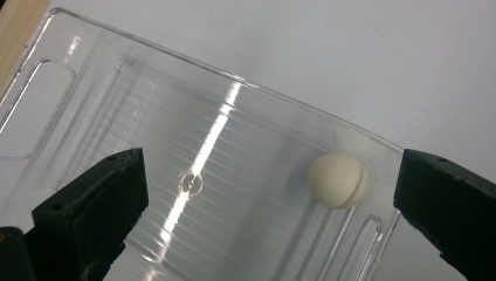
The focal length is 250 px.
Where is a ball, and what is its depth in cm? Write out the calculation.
Pixel: (341, 178)
Opposite edges: (313, 193), (366, 166)
Span in pixels = √((366 - 313)² + (193 - 166)²) = 59 px
Real span ≈ 4.0 cm
Depth = focal length · real span / span in pixels = 250 · 4.0 / 59 = 16.9 cm
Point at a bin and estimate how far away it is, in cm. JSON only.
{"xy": [177, 55], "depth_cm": 24.6}
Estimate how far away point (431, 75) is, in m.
0.205
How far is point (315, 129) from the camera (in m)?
0.216
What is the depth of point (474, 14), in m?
0.204
